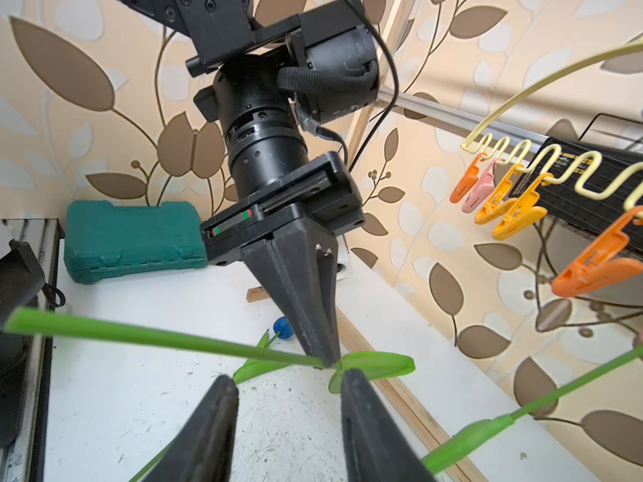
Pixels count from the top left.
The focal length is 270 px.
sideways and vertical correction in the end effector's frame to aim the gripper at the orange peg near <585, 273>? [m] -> The gripper should go 0.232 m right and 0.030 m down.
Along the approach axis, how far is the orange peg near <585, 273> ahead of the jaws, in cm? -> Around 11.4 cm forward.
